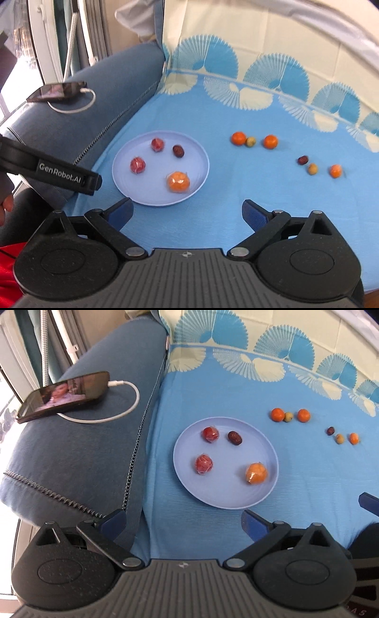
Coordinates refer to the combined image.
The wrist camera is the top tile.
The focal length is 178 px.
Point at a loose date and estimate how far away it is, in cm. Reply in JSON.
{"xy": [302, 160], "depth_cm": 38.7}
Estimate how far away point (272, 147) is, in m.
0.42
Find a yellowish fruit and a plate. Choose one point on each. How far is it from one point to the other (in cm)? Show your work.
Yellowish fruit: at (312, 168), depth ~ 36.1 cm
Plate: at (123, 180), depth ~ 34.7 cm
Difference in the image plane ~ 44.5 cm
Depth difference = 36.1 - 34.7 = 1.4 cm
Total distance = sqrt(difference in the image plane**2 + depth difference**2) = sqrt(44.5**2 + 1.4**2) = 44.5 cm
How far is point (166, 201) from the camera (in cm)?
32.2
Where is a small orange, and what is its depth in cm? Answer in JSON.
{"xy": [335, 171], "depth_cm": 35.1}
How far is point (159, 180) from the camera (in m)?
0.36
